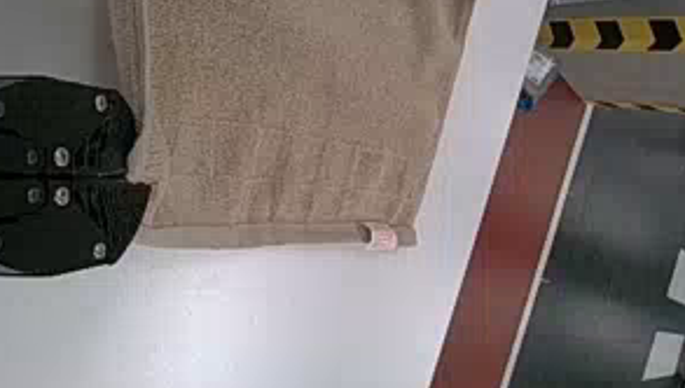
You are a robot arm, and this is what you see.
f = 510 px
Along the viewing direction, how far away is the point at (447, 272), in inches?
About 19.1 in.
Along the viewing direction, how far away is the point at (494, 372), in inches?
About 106.3 in.
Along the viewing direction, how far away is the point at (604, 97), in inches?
About 101.7 in.
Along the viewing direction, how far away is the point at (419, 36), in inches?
About 14.8 in.
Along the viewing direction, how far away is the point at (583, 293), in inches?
About 138.0 in.
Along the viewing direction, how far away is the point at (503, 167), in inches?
About 90.2 in.
